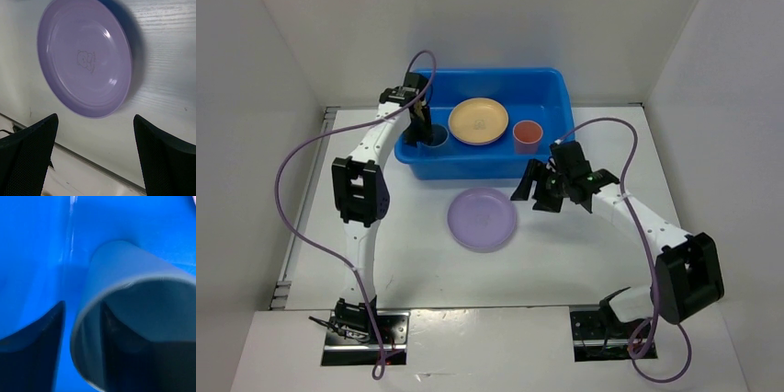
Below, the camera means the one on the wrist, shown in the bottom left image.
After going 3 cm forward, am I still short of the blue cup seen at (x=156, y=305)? no
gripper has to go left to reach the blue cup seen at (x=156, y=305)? no
